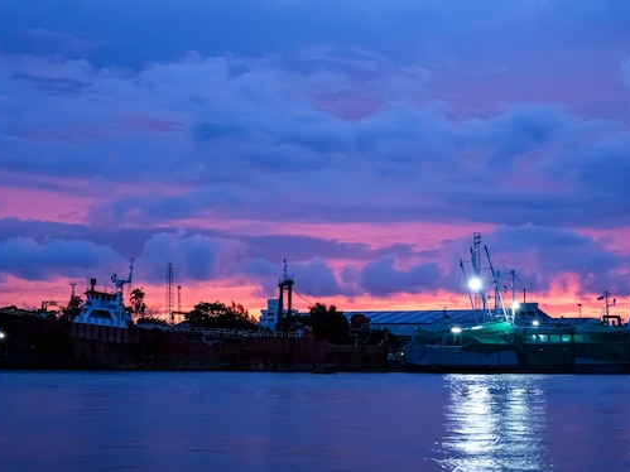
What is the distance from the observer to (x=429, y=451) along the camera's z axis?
40217 mm

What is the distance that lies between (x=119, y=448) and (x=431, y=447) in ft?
42.8

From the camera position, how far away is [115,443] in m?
41.7

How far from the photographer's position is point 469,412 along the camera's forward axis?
63.5m

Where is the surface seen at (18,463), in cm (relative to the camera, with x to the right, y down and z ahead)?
(-1075, 826, 3558)

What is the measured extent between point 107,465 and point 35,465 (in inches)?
106

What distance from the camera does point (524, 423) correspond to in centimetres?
5408

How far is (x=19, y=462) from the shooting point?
35.9 meters

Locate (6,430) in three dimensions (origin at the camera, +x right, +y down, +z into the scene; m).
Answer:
(-14.68, 9.30, 46.79)

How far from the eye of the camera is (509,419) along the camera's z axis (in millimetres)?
56796

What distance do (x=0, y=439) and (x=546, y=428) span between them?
1066 inches

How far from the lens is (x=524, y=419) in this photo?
186ft

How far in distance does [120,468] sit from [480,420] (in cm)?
2707

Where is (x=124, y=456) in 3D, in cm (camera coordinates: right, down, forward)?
(-732, 846, 3768)

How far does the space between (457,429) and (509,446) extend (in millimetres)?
8125

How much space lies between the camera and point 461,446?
4214 centimetres

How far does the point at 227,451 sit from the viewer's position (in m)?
40.2
